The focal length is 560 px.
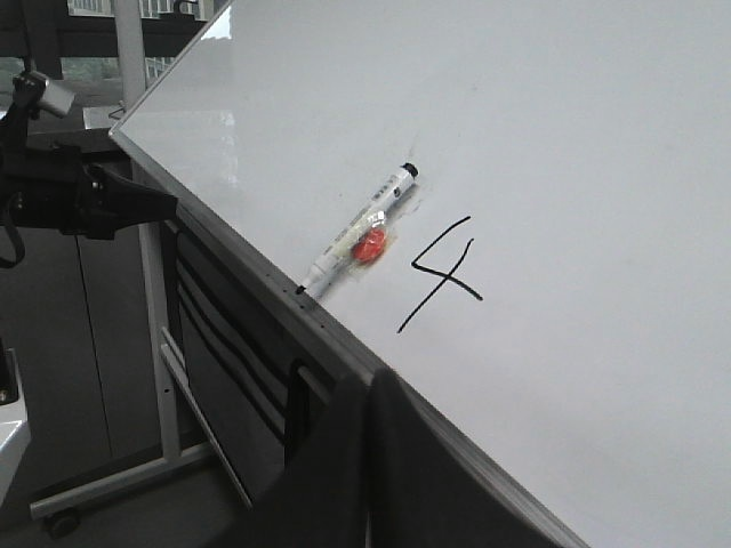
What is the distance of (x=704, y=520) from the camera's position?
0.754 feet

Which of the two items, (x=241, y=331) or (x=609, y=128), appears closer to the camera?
(x=609, y=128)

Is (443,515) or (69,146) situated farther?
(69,146)

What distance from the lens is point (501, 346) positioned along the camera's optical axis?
321 millimetres

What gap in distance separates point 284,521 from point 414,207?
371 mm

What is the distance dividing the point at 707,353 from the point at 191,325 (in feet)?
2.391

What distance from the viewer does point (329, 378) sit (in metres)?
0.404

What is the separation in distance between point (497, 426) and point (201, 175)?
483 millimetres

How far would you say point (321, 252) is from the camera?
46.0 centimetres

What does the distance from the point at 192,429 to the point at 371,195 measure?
1.039 m

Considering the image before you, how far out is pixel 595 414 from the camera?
273mm

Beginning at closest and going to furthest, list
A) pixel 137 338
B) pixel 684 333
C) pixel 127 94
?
pixel 684 333
pixel 127 94
pixel 137 338

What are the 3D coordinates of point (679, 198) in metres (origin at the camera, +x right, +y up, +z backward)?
(0.169, 0.035, -0.309)

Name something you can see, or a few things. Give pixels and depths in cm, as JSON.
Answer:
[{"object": "marker", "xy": [391, 192], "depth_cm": 42.2}, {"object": "wheel", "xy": [63, 525], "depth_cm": 126.4}]

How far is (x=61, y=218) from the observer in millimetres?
440

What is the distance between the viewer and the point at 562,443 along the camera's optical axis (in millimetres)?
275

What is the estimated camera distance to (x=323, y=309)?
1.383 ft

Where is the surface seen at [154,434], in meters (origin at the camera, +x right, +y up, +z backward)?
(-0.494, -0.395, -1.292)
